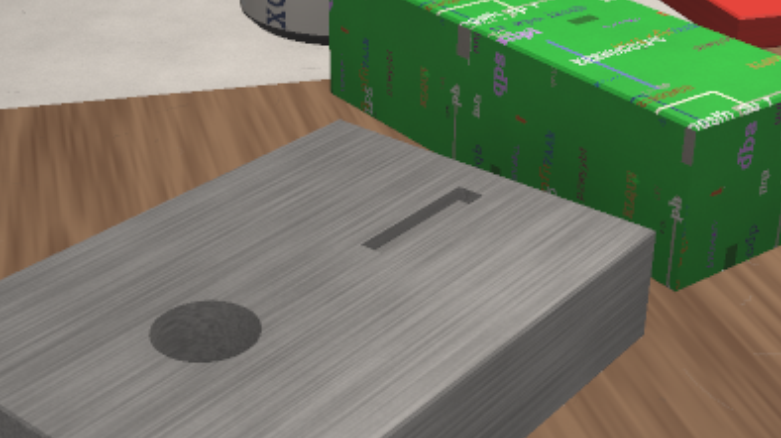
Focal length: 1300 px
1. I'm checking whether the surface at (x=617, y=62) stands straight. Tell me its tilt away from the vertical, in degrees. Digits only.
90
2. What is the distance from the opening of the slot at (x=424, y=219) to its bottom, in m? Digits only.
0.003
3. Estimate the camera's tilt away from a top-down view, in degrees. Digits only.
61
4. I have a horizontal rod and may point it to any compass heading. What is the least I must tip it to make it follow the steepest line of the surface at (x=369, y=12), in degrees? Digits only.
90
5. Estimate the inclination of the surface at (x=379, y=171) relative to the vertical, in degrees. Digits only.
90
